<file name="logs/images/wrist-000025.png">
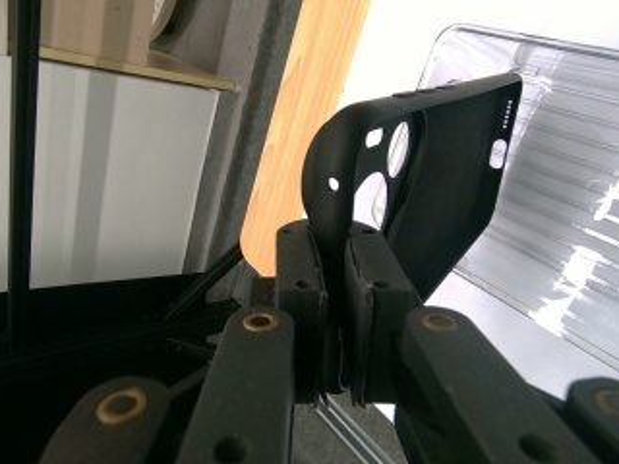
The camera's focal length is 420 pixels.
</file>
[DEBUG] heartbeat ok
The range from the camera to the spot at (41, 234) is 120 cm.
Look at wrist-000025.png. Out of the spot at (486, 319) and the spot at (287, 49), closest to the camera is the spot at (486, 319).
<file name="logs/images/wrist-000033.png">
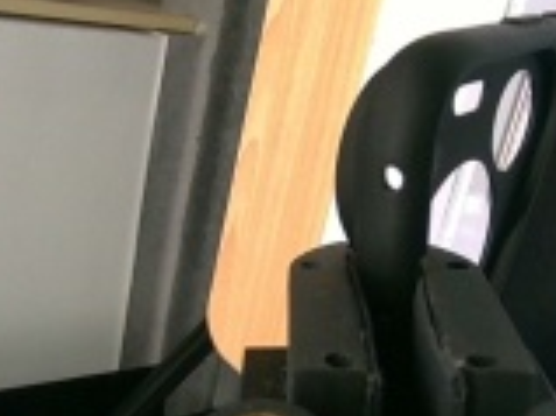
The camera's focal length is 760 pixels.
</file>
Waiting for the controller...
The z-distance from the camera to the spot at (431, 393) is 8 cm.
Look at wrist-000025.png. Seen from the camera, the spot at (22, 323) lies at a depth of 99 cm.
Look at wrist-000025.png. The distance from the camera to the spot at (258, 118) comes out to 138 cm.
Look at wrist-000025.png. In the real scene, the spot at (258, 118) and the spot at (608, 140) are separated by 125 cm, point to point.
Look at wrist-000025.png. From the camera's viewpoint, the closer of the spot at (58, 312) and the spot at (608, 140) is the spot at (608, 140).
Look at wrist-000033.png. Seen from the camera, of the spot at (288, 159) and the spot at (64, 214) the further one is the spot at (64, 214).
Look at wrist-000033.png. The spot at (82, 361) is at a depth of 158 cm.
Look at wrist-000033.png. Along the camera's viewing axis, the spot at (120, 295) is 159 cm out.
